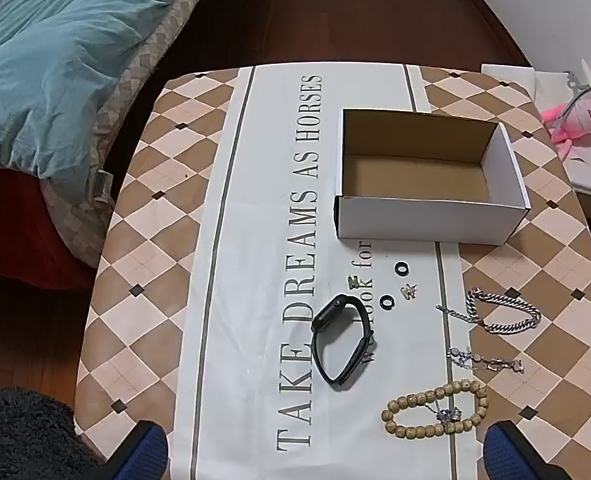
The spot at (489, 223) appears at a camera distance of 34.0 cm.
The spot at (31, 412) has a depth from the camera of 27.4 cm.
For the spot at (384, 182) versus the spot at (42, 364), closer to the camera is the spot at (384, 182).
The segment joining the spot at (31, 412) and the spot at (489, 223) has a length of 47.1 cm.
The camera is separated from the spot at (204, 115) by 51.2 cm.
The segment joining the spot at (42, 364) and the spot at (384, 182) has a length of 92.4 cm.
